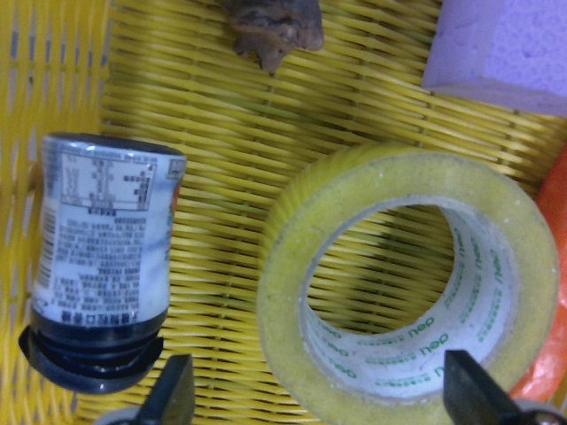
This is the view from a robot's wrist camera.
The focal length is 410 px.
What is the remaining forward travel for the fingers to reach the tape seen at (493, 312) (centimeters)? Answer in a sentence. For the fingertips to be even with the tape seen at (493, 312), the arm must advance 0.6 cm.
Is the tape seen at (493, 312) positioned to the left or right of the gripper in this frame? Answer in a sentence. From the hand's current position, the tape seen at (493, 312) is to the right.
